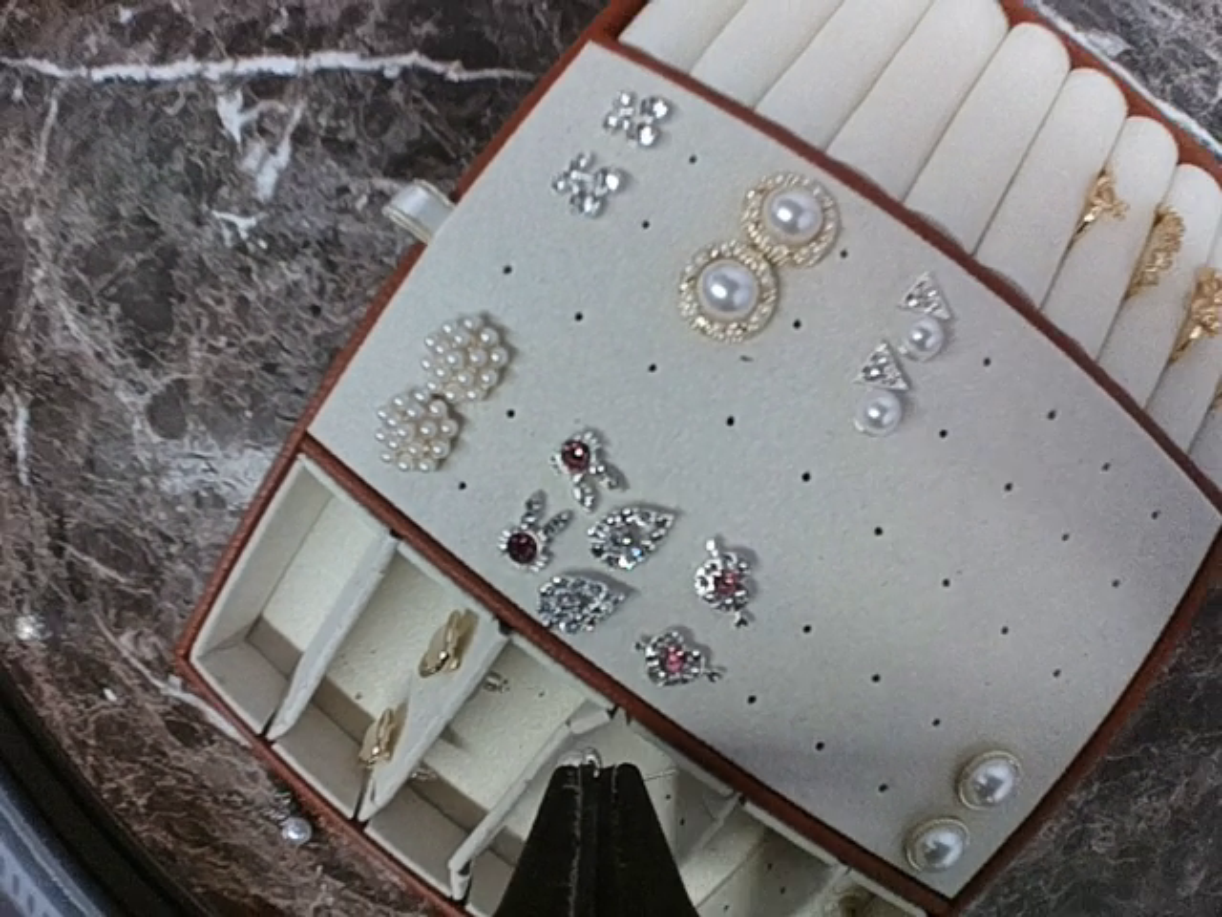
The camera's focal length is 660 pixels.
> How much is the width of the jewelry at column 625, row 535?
1 cm
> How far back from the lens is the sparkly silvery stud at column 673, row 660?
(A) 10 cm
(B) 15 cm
(A) 10 cm
